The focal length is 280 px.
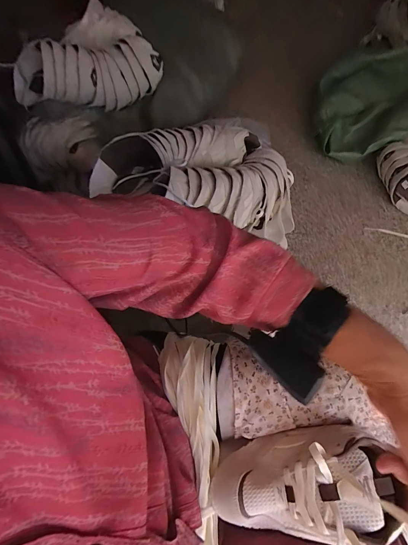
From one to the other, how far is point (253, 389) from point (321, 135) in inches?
41.80

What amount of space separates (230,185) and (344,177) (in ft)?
2.385

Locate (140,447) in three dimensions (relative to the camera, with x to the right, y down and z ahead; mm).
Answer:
(-51, 143, 217)

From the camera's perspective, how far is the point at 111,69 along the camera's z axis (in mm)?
741

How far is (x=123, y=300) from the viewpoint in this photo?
0.264m

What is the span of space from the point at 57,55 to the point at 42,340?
79.8 centimetres

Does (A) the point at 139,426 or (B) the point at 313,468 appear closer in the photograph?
(A) the point at 139,426

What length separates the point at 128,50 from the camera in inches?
28.65

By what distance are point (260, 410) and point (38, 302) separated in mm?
285

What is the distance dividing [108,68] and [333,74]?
32.26 inches

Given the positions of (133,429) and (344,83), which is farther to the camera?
(344,83)

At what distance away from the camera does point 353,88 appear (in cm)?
106.4

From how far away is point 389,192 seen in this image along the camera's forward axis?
1019 millimetres

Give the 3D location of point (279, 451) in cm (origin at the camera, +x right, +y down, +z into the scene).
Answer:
(9.4, 22.1, 31.9)

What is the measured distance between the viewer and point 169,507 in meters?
0.260

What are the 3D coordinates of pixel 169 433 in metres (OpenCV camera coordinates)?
(-0.040, 0.188, 0.309)

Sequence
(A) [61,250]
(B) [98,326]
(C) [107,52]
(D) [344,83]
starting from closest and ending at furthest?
1. (A) [61,250]
2. (B) [98,326]
3. (C) [107,52]
4. (D) [344,83]

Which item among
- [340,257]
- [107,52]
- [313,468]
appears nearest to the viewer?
[313,468]

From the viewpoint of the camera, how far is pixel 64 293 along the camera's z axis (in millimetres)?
182

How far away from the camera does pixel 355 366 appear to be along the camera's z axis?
209 mm

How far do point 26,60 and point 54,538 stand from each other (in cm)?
99.0

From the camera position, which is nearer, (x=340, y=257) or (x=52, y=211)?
(x=52, y=211)

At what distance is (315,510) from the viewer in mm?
270
